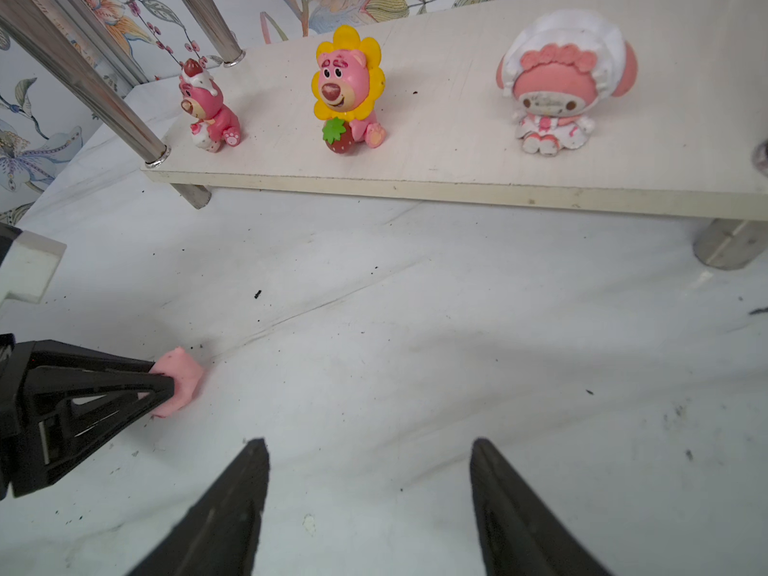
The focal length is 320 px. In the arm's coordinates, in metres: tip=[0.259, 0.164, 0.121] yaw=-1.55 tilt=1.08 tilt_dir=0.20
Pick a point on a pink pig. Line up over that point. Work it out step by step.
Pink pig: at (216, 128)
Going straight down, the gripper lands at: (425, 475)
Offset right in the image: about -0.142 m
Offset up in the image: about 0.246 m
Image right, in the arm's axes = (cos(yaw), sin(yaw)) = (cos(-1.55), sin(-1.55)) = (0.021, -1.000)
Image up, in the arm's axes = (-sin(yaw), cos(yaw)) = (1.000, 0.021)
Move = offset right * image right + offset up * image up = -0.142 * (0.021, -1.000) + 0.246 * (1.000, 0.021) = (0.243, 0.147) m
New position = tip + move = (0.259, 0.164) + (0.243, 0.147) = (0.502, 0.311) m
Length of the move = sqrt(0.243^2 + 0.147^2) = 0.284 m
Lined up before moving (within 0.02 m)? 0.284 >= 0.02, so no
